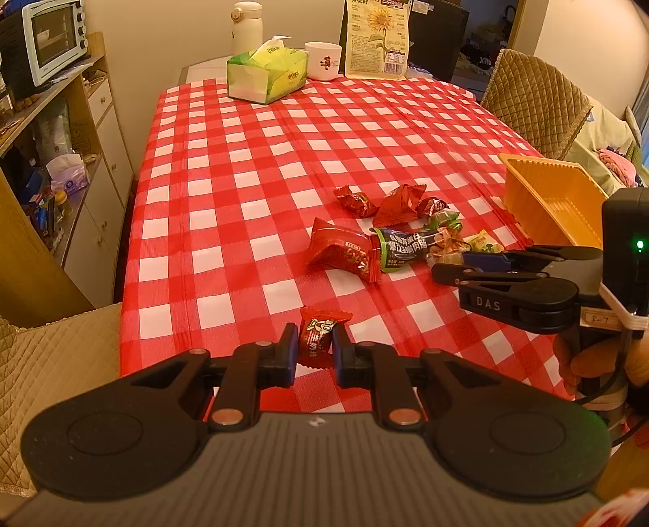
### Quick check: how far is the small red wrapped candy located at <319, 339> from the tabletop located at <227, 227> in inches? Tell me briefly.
roughly 7.7 in

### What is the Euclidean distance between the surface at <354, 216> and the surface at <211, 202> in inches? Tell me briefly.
Around 6.1 in.

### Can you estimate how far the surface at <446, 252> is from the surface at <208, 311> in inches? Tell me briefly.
Somewhere around 8.7 in.

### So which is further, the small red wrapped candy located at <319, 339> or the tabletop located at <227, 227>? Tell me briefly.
The tabletop is farther.

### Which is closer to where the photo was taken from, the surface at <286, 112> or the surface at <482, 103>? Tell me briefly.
The surface at <286, 112> is closer to the camera.

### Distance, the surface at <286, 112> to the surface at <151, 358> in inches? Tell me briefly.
The distance is about 16.8 in.

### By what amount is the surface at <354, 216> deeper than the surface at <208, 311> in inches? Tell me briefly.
3.4 in farther.

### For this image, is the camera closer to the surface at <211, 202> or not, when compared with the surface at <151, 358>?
nope

